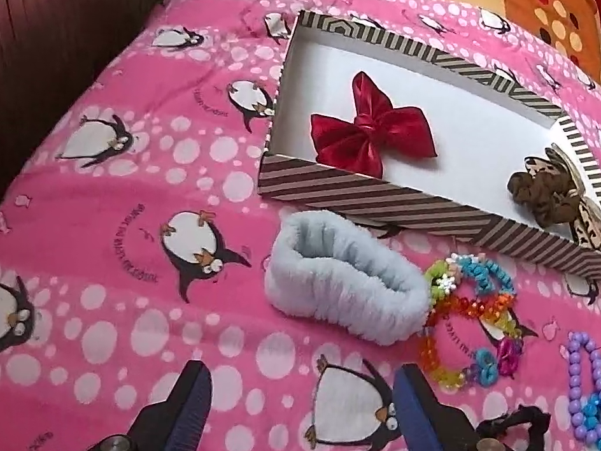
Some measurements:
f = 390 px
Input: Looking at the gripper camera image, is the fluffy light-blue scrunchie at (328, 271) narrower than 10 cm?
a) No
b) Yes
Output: b
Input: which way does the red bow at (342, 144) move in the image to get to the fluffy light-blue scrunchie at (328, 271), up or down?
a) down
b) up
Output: a
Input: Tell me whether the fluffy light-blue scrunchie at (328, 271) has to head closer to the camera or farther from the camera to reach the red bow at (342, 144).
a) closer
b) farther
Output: b
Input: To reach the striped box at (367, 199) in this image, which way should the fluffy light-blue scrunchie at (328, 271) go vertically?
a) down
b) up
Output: b
